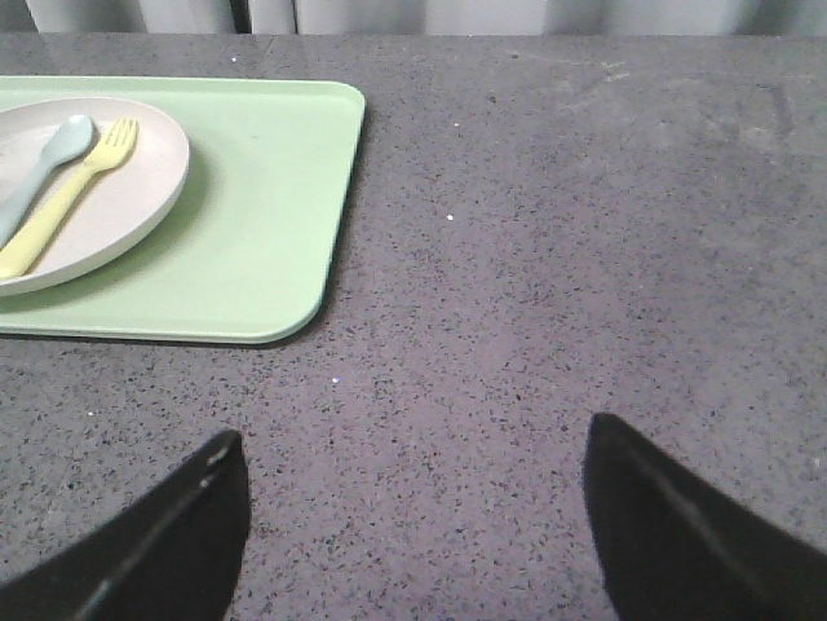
Q: With the gripper at the image centre, which of its sides is more likely to bump the plate @ (131, 199), left or right?
(A) left (B) right
A: A
Q: In the camera image, which side of the fork @ (113, 149), left or right, is the one nearer the gripper?
(A) left (B) right
A: B
